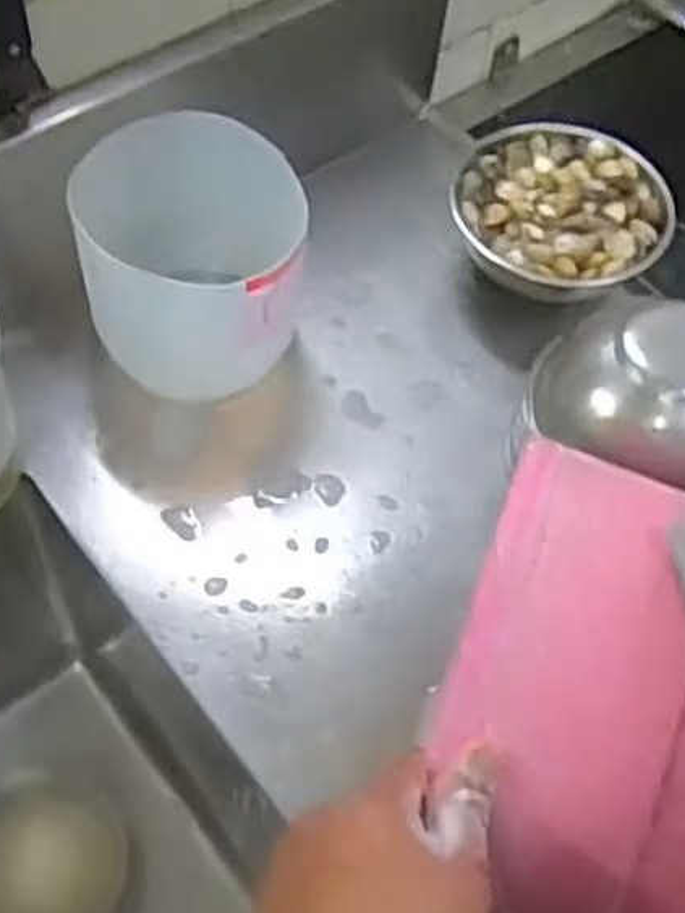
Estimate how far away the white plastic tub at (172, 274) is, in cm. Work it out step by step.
Edges: (186, 110), (188, 403)
True size ≈ 21.2 cm
Size in pixels = √((188 − 186)² + (403 − 110)²) = 293 px
Focal length ≈ 1080 px
Depth = focal length × true size / size in pixels = 1080 × 21.2 / 293 = 78.1 cm
